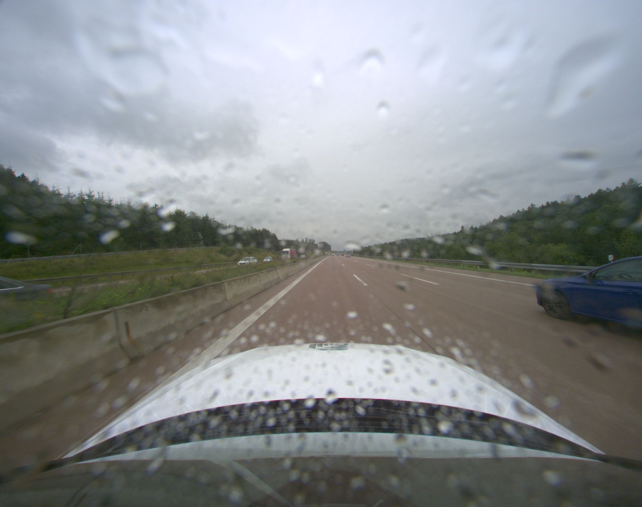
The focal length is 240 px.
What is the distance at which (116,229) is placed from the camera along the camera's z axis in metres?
41.2

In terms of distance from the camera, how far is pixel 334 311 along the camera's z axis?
249 inches

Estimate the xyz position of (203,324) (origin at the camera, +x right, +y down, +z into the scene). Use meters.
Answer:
(-2.69, 1.57, 5.28)

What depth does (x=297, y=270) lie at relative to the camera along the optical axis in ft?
68.7

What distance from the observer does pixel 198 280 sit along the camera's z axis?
19.1 ft

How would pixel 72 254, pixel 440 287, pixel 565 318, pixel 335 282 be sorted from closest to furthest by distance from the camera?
pixel 565 318, pixel 440 287, pixel 335 282, pixel 72 254

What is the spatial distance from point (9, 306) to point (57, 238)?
42034 mm

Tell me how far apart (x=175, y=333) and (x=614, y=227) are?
61581 mm

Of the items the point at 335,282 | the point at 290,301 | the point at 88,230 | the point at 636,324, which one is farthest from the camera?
the point at 88,230

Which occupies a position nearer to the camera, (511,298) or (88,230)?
(511,298)

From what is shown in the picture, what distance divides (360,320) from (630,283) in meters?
4.80

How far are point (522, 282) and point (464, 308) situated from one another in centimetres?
759

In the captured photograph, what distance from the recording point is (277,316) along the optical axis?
5.79 meters

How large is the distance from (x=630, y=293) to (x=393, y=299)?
4.78m

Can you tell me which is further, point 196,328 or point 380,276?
point 380,276

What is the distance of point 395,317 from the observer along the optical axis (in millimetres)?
5675

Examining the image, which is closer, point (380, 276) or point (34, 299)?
point (34, 299)

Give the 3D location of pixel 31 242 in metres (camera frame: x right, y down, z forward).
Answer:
(-36.50, -1.10, 29.86)

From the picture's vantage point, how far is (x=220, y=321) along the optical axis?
554 centimetres

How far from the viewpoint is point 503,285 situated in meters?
10.8

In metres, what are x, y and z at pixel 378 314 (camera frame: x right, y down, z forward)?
(1.29, 1.52, 5.89)

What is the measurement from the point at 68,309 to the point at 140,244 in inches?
2129

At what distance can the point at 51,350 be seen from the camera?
2.63 m
